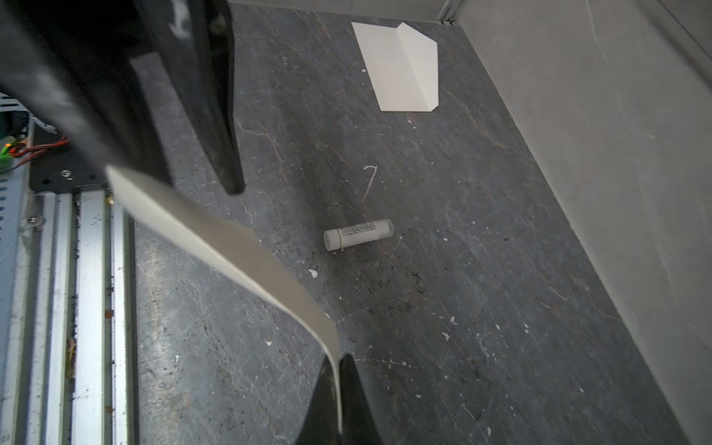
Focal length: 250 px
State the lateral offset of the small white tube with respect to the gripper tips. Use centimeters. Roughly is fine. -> right: 3 cm
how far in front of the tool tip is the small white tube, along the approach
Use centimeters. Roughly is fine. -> 23 cm
